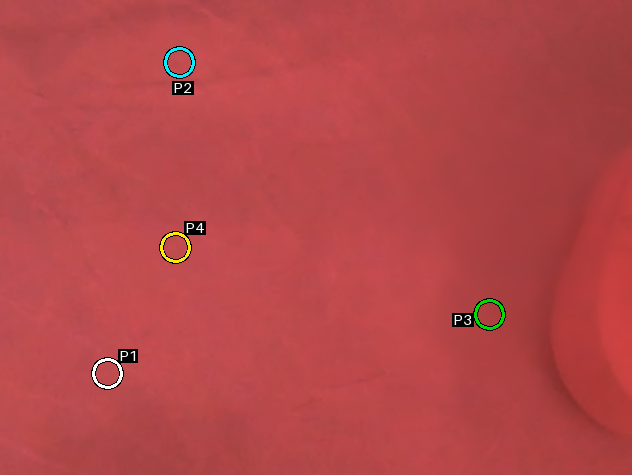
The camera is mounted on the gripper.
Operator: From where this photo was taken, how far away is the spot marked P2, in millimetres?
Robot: About 153 mm.
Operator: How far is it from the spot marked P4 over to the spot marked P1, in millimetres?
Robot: roughly 23 mm
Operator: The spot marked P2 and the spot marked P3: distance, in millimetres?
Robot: Around 69 mm.
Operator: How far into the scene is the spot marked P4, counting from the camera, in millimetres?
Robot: Looks like 144 mm.
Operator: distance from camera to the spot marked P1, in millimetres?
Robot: It's 137 mm away.
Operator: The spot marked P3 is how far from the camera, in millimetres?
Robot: Roughly 151 mm.
